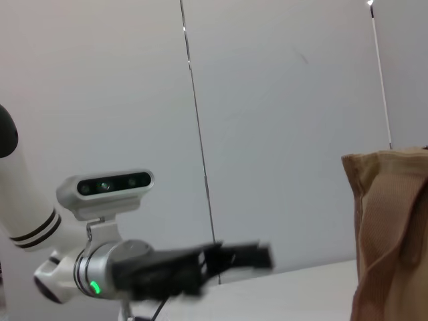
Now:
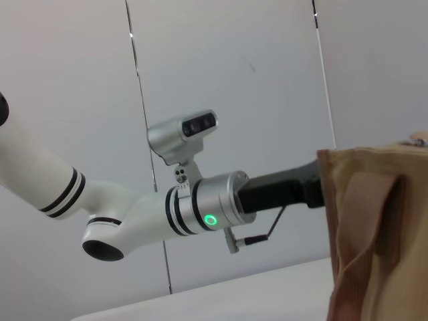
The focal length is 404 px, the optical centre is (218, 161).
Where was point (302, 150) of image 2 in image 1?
[356, 144]
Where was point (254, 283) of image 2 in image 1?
[305, 278]
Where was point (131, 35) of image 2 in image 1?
[184, 29]
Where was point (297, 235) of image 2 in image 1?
[349, 230]
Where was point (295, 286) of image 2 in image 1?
[348, 282]
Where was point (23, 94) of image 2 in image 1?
[83, 90]
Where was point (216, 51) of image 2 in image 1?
[267, 44]
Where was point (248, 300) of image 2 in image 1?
[300, 294]
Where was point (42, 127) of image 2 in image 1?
[100, 121]
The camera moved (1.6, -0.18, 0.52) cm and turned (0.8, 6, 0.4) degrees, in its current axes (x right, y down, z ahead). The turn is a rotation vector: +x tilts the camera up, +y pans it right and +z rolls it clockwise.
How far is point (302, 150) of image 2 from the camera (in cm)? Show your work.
Same point in image 1: (356, 144)
Lens distortion: small
Corrected for the turn = (356, 144) rotated by (-0.8, -6, -0.4) degrees = (310, 149)
Shift in x = 310 - 302 = 8 px, too small to triangulate
Depth ~ 87.2 cm
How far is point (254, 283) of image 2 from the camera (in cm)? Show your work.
Same point in image 1: (305, 278)
Lens distortion: small
Corrected for the turn = (305, 278) rotated by (-0.8, -6, -0.4) degrees = (263, 282)
Shift in x = 263 - 254 = 9 px, too small to triangulate
Depth ~ 76.8 cm
